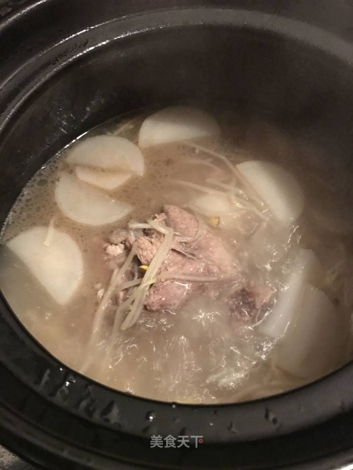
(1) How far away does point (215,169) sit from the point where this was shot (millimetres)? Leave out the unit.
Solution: 462
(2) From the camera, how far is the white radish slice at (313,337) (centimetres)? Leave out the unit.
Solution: 38.8
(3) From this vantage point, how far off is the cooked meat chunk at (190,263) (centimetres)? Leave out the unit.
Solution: 40.4
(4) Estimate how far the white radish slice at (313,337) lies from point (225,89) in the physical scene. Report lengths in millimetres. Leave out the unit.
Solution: 190
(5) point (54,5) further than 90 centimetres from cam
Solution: no
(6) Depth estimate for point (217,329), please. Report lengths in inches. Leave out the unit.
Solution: 15.6
